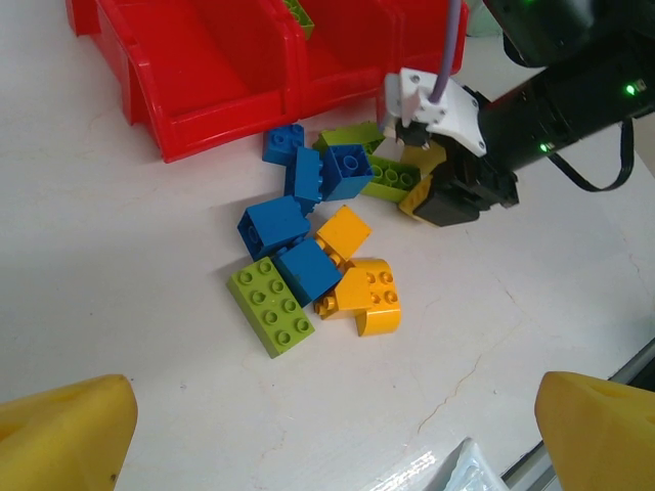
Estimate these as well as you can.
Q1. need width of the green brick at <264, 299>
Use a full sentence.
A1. The green brick at <264, 299> is approximately 0.034 m in width.

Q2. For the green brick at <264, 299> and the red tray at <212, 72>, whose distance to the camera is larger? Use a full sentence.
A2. Between the green brick at <264, 299> and the red tray at <212, 72>, the greater distance from the camera belongs to the red tray.

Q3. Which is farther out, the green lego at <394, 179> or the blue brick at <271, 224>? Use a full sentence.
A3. As for the green lego at <394, 179> and the blue brick at <271, 224>, the farther away is the green lego.

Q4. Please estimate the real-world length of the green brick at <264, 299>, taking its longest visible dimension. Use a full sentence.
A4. The estimate for the length of the green brick at <264, 299> is 0.061 m.

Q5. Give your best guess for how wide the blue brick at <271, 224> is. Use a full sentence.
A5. The span of the blue brick at <271, 224> from edge to edge is 0.035 m.

